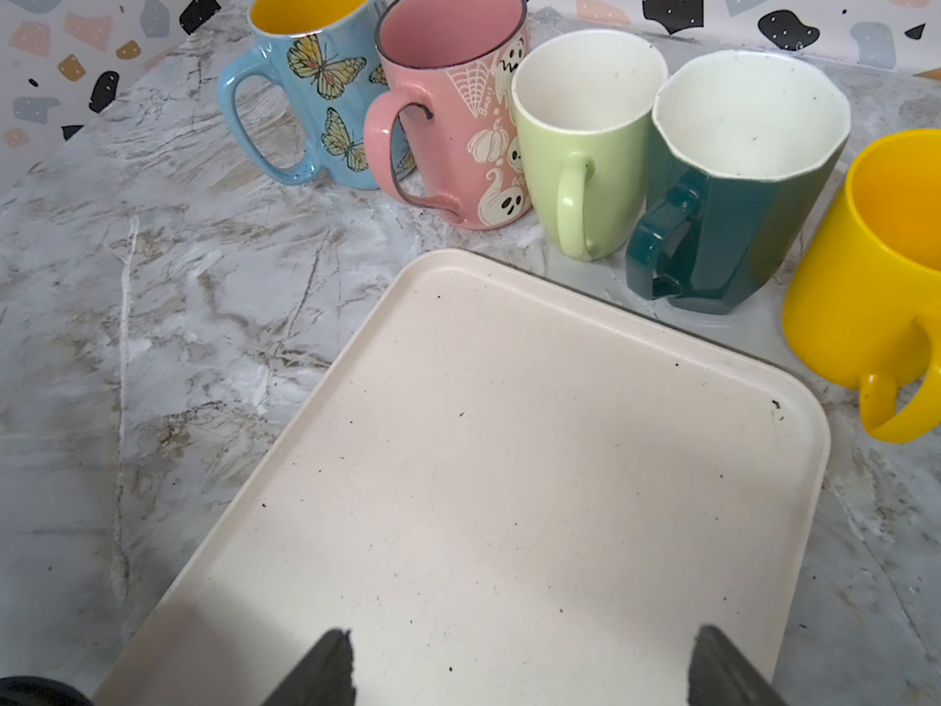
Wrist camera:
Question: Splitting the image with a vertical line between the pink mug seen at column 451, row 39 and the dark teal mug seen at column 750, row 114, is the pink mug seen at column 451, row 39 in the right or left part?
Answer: left

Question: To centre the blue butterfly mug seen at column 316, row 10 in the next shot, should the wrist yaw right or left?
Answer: left

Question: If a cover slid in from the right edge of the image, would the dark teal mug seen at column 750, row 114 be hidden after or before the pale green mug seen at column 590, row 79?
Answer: before

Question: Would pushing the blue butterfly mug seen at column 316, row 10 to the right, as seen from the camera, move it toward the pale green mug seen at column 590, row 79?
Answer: yes

